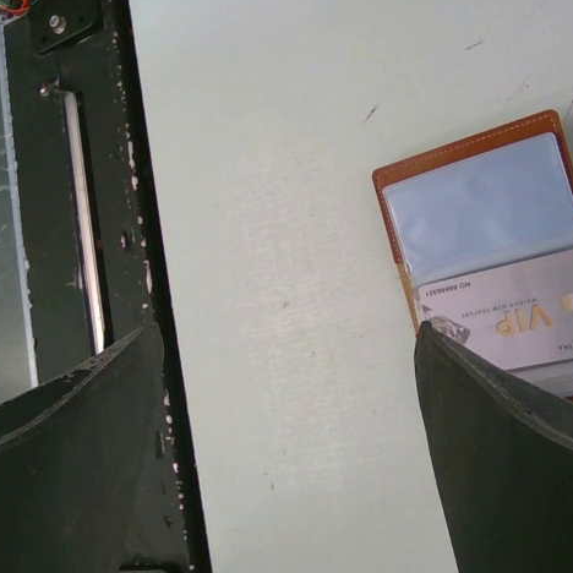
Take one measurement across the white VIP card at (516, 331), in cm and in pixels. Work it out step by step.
True span: about 5.4 cm
Edges: (501, 267), (525, 367)
Span in the image = sqrt((525 - 501)^2 + (367 - 267)^2) = 103 px
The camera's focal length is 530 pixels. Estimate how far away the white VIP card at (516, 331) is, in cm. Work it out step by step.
Depth = focal length * true span / span in the image = 530 * 5.4 / 103 = 27.8 cm
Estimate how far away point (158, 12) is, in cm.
40.8
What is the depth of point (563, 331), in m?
0.266
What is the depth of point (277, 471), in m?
0.341
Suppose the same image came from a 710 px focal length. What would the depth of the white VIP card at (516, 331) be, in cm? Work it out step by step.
Depth = focal length * true span / span in the image = 710 * 5.4 / 103 = 37.2 cm
